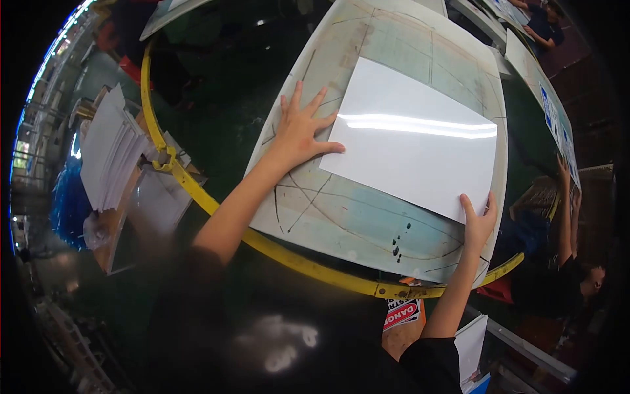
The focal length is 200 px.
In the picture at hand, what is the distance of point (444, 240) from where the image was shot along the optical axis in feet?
1.15

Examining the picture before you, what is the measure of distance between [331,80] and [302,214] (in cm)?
27.0

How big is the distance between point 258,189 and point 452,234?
0.39 m

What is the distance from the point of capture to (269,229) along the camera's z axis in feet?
1.13

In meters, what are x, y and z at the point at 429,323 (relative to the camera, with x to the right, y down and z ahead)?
(0.227, 0.254, 0.311)

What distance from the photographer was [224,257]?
279mm

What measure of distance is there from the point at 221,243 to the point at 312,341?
18.8cm

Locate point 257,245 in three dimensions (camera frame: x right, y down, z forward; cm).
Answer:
(-15.2, 10.9, 47.4)

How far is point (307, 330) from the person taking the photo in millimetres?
233

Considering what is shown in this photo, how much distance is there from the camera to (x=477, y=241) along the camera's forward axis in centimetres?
28.0

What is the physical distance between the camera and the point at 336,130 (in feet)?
1.13

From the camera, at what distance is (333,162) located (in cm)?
34.9

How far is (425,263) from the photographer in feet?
1.14

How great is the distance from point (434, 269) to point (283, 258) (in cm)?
34.7

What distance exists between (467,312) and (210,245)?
861 millimetres

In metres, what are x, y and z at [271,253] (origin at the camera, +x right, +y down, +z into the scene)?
(-0.117, 0.131, 0.475)

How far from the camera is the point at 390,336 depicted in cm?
110.3
